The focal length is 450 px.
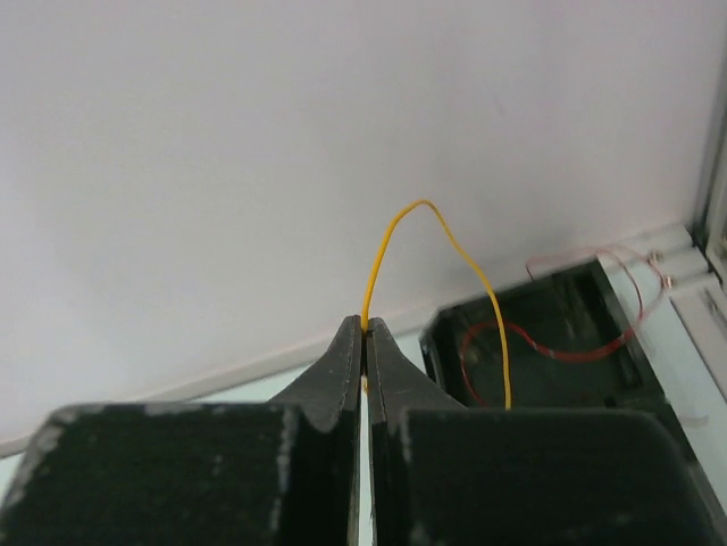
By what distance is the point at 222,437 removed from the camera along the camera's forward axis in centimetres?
3.3

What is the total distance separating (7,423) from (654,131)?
3.079 feet

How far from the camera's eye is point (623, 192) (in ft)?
1.288

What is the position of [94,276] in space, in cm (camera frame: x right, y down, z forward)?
(-25.3, 0.1, 40.7)

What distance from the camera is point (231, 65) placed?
257 mm

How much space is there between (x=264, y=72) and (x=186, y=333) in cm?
34.8

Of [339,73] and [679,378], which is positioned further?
[679,378]

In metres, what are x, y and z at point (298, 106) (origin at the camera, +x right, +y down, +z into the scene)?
(-0.045, -0.109, 0.285)

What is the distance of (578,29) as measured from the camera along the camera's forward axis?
26.2 cm

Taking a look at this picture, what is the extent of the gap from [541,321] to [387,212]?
184mm

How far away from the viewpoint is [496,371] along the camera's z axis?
43.4cm

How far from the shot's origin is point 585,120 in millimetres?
319

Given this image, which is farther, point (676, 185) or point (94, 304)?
point (94, 304)

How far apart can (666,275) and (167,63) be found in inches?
17.81

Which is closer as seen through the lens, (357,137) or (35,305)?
(357,137)

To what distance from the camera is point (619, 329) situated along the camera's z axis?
1.083ft

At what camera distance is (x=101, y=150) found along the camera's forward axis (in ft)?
0.968
